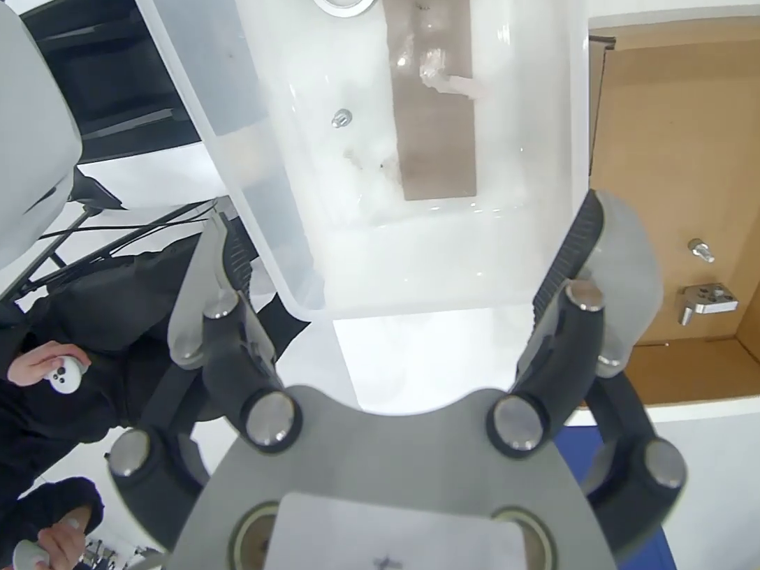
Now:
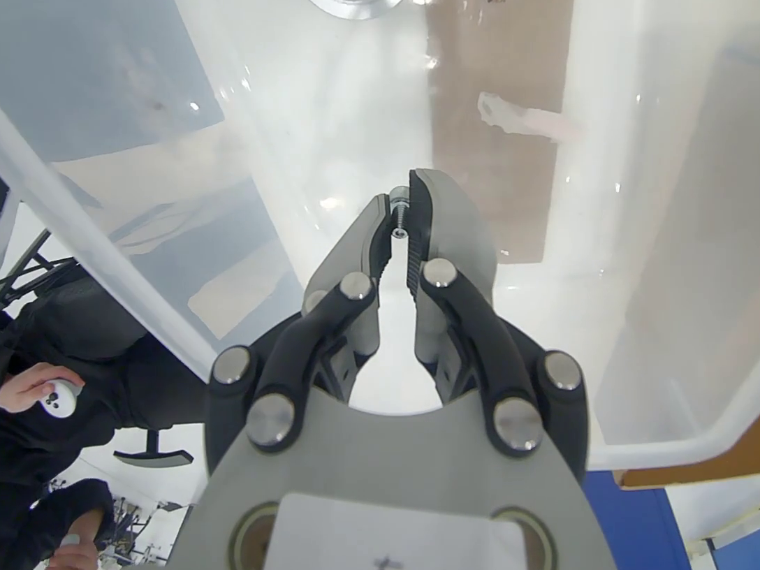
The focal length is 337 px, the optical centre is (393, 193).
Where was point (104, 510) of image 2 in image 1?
[92, 508]
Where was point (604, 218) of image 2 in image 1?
[513, 158]
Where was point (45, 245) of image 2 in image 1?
[62, 245]
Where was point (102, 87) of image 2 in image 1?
[205, 39]
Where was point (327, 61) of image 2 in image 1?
[327, 45]
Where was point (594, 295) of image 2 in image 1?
[518, 226]
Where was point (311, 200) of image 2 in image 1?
[313, 144]
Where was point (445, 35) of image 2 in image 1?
[397, 29]
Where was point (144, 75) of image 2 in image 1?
[222, 42]
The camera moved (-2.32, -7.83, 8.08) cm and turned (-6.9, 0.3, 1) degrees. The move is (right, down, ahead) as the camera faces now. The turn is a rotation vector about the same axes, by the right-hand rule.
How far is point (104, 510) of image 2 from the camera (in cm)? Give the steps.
Match in image 1: (92, 508)
Lens distortion: too large to triangulate
Depth by eye ~ 70.4 cm
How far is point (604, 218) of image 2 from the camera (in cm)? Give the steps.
Match in image 1: (513, 158)
Lens distortion: small
Without the rotation = (513, 158) rotated by (6.9, -0.3, -1) degrees = (512, 114)
Disparity in y = 114 - 218 = -104 px
Pixels from centre = 114 - 193 = -79 px
Depth = (focal length * move down - pixels from centre * move ahead) / disparity = (337 * (-7.83) - (-79) * 8.08) / (-104) = (-2638.71 - (-638.32)) / (-104) = -2000.39 / (-104) = 19.2 cm
